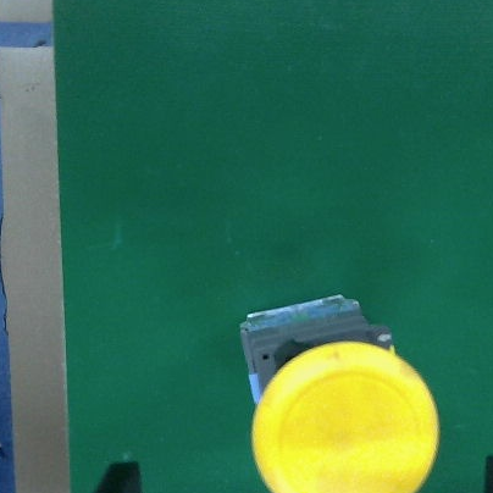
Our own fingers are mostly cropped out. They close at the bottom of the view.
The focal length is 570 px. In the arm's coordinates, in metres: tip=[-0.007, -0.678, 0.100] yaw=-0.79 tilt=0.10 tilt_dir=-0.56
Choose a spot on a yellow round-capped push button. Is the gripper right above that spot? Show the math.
Yellow round-capped push button: pixel (344, 432)
Where the gripper would land: (309, 471)
Error right in the image ≈ 0.003 m
Error up in the image ≈ 0.023 m
Image right, in the arm's axes = (cos(yaw), sin(yaw)) = (cos(-0.79), sin(-0.79)) = (0.704, -0.710)
Image up, in the arm's axes = (-sin(yaw), cos(yaw)) = (0.710, 0.704)
Move = error right × image right + error up × image up = 0.003 × (0.704, -0.710) + 0.023 × (0.710, 0.704) = (0.018, 0.014) m
Target = tip + move = (-0.007, -0.678) + (0.018, 0.014) = (0.011, -0.664) m
Distance to move = √(0.018² + 0.014²) = 0.023 m
Lined up (within 0.02 m)? 0.023 ≥ 0.02, so no
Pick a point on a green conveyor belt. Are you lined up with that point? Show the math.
Green conveyor belt: pixel (291, 159)
Where the gripper would land: (309, 471)
Error right in the image ≈ -0.001 m
Error up in the image ≈ 0.090 m
Image right, in the arm's axes = (cos(yaw), sin(yaw)) = (cos(-0.79), sin(-0.79)) = (0.704, -0.710)
Image up, in the arm's axes = (-sin(yaw), cos(yaw)) = (0.710, 0.704)
Move = error right × image right + error up × image up = -0.001 × (0.704, -0.710) + 0.090 × (0.710, 0.704) = (0.063, 0.064) m
Target = tip + move = (-0.007, -0.678) + (0.063, 0.064) = (0.056, -0.614) m
Distance to move = √(0.063² + 0.064²) = 0.090 m
Lined up (within 0.02 m)? 0.090 ≥ 0.02, so no
